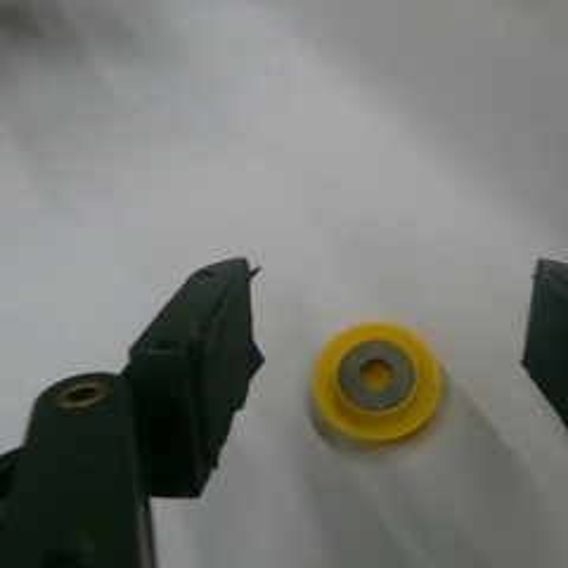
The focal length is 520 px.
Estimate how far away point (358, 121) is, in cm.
18.0
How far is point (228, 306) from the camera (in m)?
0.084
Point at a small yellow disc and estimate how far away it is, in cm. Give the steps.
Pixel: (379, 408)
Opposite edges: (315, 381), (439, 381)
Apparent size = 439 − 315 = 124 px
True size ≈ 2.9 cm
Distance from the camera = focal length × true size ÷ apparent size = 520 × 2.9 ÷ 124 = 12.2 cm
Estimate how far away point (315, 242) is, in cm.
15.2
